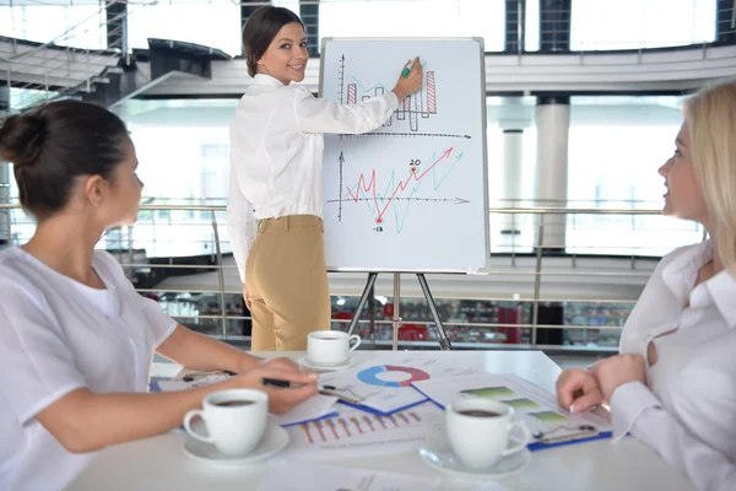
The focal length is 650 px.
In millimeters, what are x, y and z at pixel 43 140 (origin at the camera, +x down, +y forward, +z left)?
(-120, 739, 370)

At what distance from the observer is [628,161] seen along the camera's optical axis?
288 inches

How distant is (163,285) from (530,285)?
131 inches

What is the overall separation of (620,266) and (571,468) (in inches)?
213

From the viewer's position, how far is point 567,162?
5.91m

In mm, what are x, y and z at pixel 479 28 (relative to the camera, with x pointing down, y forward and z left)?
(-1715, 5137, -879)

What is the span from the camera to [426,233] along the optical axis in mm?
1722

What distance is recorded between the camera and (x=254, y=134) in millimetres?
1512

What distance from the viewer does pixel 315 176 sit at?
155 centimetres

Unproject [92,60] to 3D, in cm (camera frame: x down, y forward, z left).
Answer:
(-142, 498, 211)

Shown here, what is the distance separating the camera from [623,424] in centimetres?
69

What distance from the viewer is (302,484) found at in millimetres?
556

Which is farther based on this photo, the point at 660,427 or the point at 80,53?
the point at 80,53

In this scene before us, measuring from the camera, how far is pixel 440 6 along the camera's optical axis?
496 cm

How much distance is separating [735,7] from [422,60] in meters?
4.07

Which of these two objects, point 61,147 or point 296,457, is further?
point 61,147

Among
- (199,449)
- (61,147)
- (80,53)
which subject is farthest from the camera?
(80,53)

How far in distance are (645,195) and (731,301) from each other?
269 inches

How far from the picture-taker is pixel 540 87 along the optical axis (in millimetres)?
5230

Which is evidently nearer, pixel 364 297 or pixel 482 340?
pixel 364 297

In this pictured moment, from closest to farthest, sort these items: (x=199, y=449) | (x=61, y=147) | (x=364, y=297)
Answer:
(x=199, y=449) < (x=61, y=147) < (x=364, y=297)

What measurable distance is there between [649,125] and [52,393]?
27.8 ft

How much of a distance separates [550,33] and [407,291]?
7.96 feet
